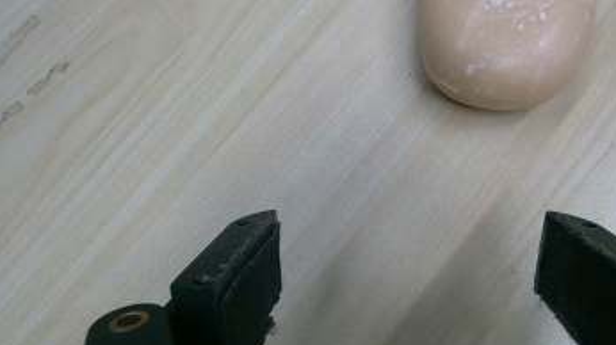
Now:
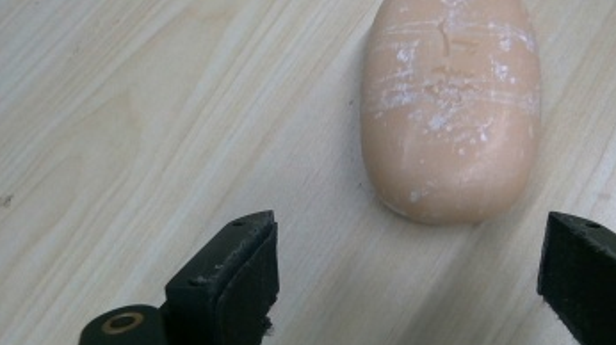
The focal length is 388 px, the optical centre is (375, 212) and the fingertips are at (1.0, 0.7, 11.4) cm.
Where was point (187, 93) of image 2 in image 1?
out of view
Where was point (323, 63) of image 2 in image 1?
out of view
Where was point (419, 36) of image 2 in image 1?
out of view
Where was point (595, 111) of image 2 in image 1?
out of view
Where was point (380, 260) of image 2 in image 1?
[423, 144]
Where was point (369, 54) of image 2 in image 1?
out of view
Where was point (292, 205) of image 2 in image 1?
[343, 88]
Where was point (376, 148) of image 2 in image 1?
[436, 26]
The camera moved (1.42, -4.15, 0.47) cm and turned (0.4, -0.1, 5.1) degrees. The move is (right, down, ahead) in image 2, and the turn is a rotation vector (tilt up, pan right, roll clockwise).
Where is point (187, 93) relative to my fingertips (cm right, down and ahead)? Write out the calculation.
In image 1: out of view, so can't triangulate
Depth by eye ≈ 15.3 cm
Right of the camera = (x - centre x) * depth / focal length = (187 - 375) * 15.3 / 388 = -7.4 cm
Down from the camera = (y - centre y) * depth / focal length = (93 - 212) * 15.3 / 388 = -4.7 cm
Offset = (right, down, depth) - fingertips = (-7.4, -4.7, 15.3) - (1.0, 0.7, 11.4) = (-8.4, -5.4, 3.9) cm
Would the fingertips close on that exact spot? no
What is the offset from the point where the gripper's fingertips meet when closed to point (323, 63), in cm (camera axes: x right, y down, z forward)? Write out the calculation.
In image 1: out of view, so can't triangulate
Depth by eye ≈ 15.2 cm
Right of the camera = (x - centre x) * depth / focal length = (323 - 375) * 15.2 / 388 = -2.0 cm
Down from the camera = (y - centre y) * depth / focal length = (63 - 212) * 15.2 / 388 = -5.8 cm
Offset = (right, down, depth) - fingertips = (-2.0, -5.8, 15.2) - (1.0, 0.7, 11.4) = (-3.0, -6.5, 3.8) cm
Would the fingertips close on that exact spot? no
